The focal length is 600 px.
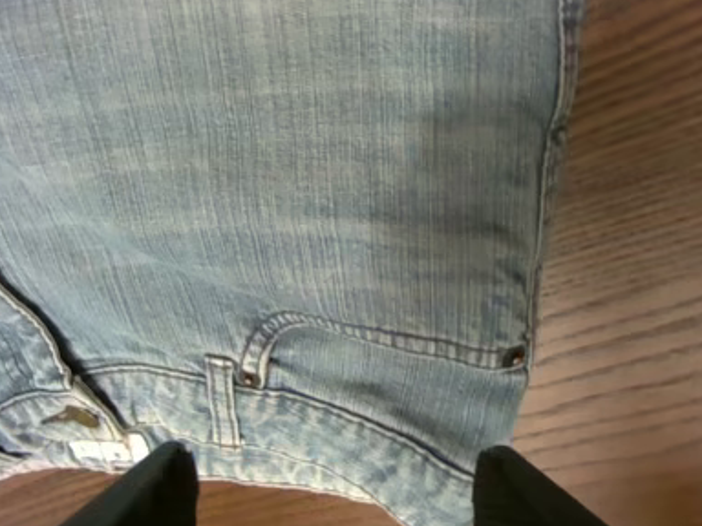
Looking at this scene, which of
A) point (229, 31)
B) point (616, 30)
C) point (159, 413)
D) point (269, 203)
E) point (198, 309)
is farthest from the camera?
point (159, 413)

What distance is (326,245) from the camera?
21.2 cm

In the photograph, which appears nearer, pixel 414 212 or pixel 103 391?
pixel 414 212

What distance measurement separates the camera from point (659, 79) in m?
0.168

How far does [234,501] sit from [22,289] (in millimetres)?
146

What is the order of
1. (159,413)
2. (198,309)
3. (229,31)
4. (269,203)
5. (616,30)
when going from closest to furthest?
(616,30) → (229,31) → (269,203) → (198,309) → (159,413)

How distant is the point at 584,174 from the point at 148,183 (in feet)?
0.493

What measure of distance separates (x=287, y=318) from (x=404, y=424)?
64 millimetres

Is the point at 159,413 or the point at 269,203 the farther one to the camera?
the point at 159,413

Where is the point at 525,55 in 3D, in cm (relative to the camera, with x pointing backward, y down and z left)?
(-17.3, -6.0, -5.1)

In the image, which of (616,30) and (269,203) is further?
(269,203)

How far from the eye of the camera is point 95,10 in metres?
0.195

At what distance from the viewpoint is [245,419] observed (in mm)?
254

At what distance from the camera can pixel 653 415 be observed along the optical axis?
0.218 metres

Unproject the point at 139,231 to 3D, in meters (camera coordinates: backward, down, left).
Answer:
(-0.228, -0.012, 0.082)

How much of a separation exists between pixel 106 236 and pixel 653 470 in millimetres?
232

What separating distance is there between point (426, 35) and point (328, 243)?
0.077 meters

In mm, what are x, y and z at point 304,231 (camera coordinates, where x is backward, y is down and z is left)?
(-211, -11, 17)

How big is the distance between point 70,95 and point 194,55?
5.3 centimetres

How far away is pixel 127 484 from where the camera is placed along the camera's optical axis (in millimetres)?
75

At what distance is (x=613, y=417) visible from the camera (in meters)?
0.223

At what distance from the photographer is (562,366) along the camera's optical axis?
8.57 inches

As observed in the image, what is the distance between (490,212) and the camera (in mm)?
195
